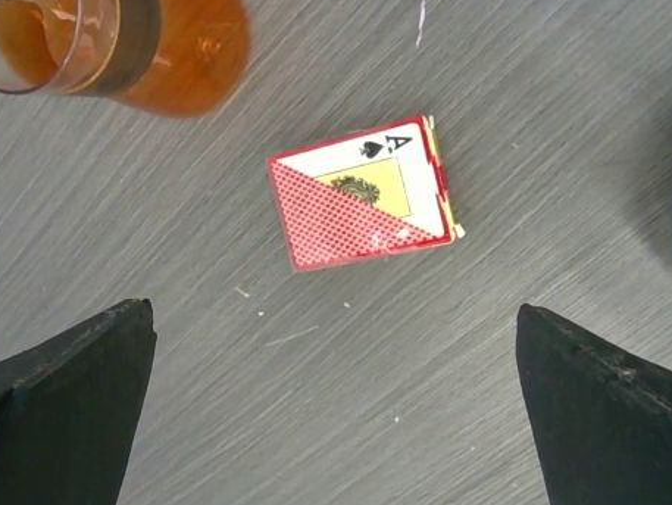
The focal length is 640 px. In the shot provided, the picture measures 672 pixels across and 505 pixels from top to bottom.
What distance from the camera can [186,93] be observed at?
0.339 m

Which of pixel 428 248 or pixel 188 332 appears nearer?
pixel 428 248

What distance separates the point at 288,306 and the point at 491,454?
0.143 metres

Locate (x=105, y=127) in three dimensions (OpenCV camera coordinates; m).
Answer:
(-0.146, -0.079, 0.402)

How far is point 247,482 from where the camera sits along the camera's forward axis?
1.367ft

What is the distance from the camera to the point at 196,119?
1.245ft

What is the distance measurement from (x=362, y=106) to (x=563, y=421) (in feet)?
0.839

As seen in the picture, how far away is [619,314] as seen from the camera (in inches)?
12.64

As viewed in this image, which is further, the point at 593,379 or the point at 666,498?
the point at 593,379

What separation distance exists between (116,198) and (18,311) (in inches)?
4.91

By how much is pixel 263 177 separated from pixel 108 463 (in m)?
0.265

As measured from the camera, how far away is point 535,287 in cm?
33.3

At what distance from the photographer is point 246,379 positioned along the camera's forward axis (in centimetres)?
40.2

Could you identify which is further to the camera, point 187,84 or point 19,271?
point 19,271

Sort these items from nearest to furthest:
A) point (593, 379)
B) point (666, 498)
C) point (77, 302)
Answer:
point (666, 498), point (593, 379), point (77, 302)

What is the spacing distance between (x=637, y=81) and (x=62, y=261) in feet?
1.204

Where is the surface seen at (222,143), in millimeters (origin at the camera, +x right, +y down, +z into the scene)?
(-67, -65, 377)

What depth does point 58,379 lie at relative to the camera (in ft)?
0.327

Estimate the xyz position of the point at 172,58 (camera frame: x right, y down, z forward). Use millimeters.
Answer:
(-79, -95, 308)

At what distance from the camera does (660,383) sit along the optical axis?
92 mm

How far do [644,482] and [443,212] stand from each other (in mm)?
240

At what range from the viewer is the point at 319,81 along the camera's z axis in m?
0.350

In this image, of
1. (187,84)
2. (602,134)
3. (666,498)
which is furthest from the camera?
(187,84)
